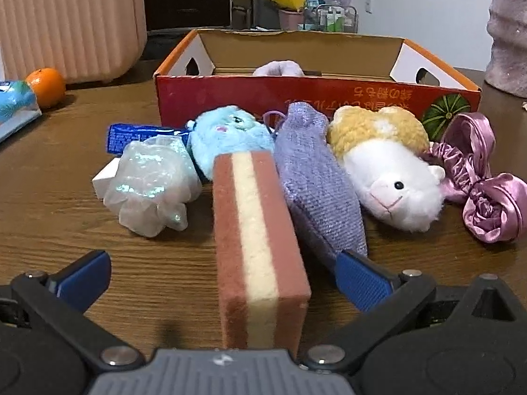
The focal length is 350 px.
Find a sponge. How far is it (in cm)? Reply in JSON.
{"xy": [264, 288], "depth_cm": 10.5}
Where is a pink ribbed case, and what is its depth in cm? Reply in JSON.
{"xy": [35, 0], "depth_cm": 42.7}
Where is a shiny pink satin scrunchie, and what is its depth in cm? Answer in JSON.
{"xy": [503, 209], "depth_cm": 19.2}
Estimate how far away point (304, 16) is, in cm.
213.5
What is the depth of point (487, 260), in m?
0.198
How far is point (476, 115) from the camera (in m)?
0.232
